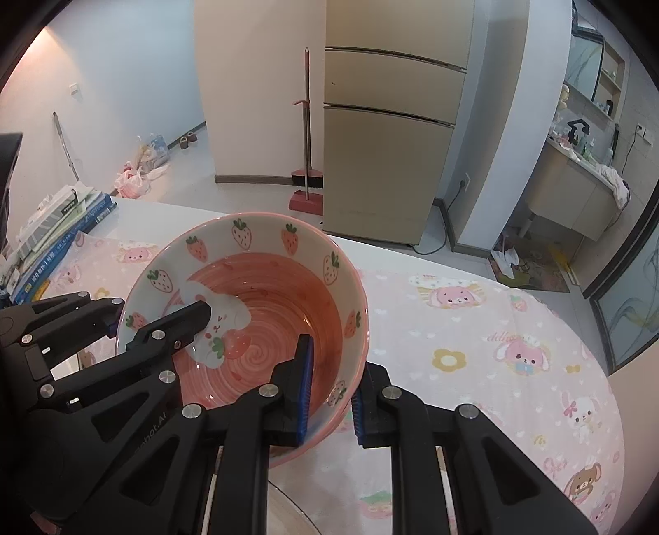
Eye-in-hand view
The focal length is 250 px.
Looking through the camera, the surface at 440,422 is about 6.6cm away.
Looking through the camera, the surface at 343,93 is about 75.9cm away.
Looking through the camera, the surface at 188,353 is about 12.8cm away.
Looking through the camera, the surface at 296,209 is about 147.7cm away.
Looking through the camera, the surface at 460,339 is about 22.0cm away.
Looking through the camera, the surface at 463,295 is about 25.4cm away.
